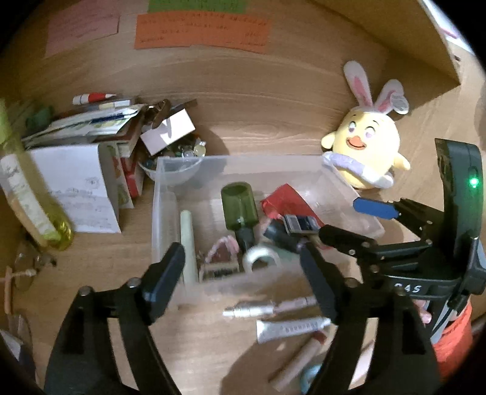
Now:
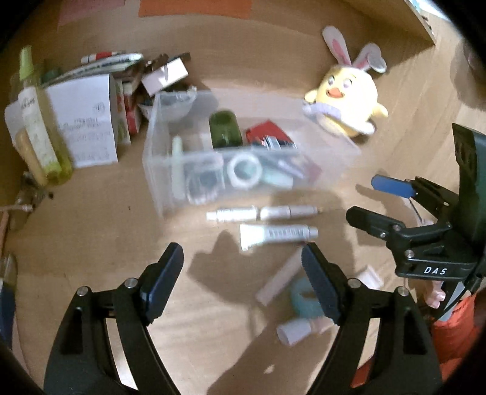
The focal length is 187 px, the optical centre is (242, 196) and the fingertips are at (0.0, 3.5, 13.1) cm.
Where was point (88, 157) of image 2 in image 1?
[88, 223]
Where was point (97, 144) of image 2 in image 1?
[96, 214]
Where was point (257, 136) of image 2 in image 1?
[274, 206]
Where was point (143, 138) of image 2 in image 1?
[147, 203]
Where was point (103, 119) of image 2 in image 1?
[99, 194]
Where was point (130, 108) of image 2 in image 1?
[129, 171]
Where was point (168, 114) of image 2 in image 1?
[173, 178]
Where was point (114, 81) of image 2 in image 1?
[106, 147]
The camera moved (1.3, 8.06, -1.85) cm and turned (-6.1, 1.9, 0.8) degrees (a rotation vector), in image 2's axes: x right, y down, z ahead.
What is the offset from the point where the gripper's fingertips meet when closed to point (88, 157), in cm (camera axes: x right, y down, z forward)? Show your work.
In image 1: (88, 223)
Lens distortion: too large to triangulate
Depth ≈ 20.7 cm
Right of the camera ≈ -23.4 cm
Down from the camera ≈ -6.0 cm
Offset = (right, down, depth) - fingertips = (-23.4, -6.0, 20.7) - (0.0, 3.5, 13.1) = (-23.4, -9.5, 7.6) cm
If I closed now, would that point be between the fingertips? no
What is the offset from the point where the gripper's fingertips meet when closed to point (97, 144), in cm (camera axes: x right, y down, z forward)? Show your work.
In image 1: (96, 214)
Lens distortion: too large to triangulate
Depth ≈ 19.8 cm
Right of the camera ≈ -20.6 cm
Down from the camera ≈ -7.4 cm
Offset = (right, down, depth) - fingertips = (-20.6, -7.4, 19.8) - (0.0, 3.5, 13.1) = (-20.6, -10.9, 6.7) cm
If I closed now, would that point be between the fingertips? no
